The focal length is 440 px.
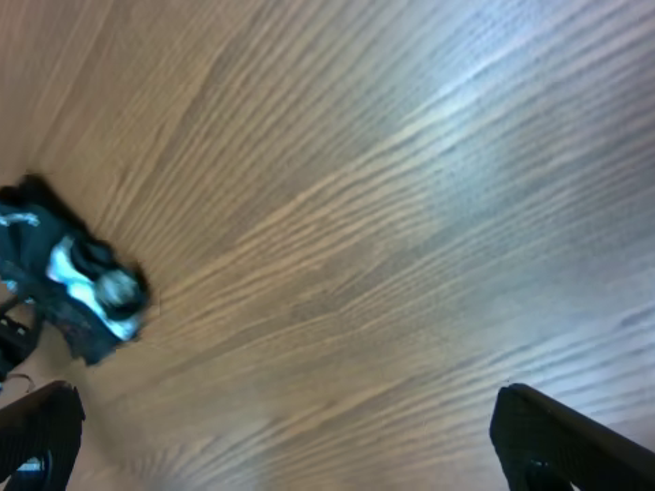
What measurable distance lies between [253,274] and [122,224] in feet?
0.54

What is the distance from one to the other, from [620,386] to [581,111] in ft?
0.55

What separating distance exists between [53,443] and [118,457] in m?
0.67

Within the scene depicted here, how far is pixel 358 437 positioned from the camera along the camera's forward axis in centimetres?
39.3

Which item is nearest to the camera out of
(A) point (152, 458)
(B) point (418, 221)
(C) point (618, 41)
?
(C) point (618, 41)

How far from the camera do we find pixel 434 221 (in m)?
0.29

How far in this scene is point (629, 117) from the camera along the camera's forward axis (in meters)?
0.23

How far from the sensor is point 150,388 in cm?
52.1

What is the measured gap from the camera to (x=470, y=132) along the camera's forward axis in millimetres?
266

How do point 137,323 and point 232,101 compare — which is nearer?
point 232,101

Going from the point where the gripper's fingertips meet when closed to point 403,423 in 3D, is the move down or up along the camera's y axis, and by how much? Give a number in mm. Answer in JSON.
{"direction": "down", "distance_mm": 110}

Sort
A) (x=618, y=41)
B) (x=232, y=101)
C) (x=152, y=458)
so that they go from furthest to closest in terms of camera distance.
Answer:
(x=152, y=458)
(x=232, y=101)
(x=618, y=41)

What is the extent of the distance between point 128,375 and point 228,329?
0.680 ft

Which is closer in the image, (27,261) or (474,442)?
(474,442)

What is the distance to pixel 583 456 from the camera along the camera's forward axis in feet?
0.24

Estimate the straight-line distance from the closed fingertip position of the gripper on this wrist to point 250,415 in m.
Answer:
0.39

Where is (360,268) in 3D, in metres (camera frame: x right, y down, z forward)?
(0.024, 0.017, 0.331)

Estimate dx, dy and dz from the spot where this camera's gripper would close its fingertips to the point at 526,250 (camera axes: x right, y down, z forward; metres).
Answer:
(0.127, -0.032, 0.182)

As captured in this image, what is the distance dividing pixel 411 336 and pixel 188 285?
21.8 centimetres

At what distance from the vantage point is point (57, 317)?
0.48m

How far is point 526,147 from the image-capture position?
0.842ft

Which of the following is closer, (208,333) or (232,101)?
(232,101)

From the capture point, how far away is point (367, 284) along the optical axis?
333mm

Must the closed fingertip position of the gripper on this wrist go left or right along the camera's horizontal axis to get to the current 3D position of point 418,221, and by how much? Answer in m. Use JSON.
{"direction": "right", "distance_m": 0.068}

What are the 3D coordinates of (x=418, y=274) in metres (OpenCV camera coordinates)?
(0.062, 0.020, 0.312)

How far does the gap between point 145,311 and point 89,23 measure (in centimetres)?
28.7

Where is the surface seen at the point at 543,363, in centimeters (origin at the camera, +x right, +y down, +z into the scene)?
(13.8, 7.6, 29.7)
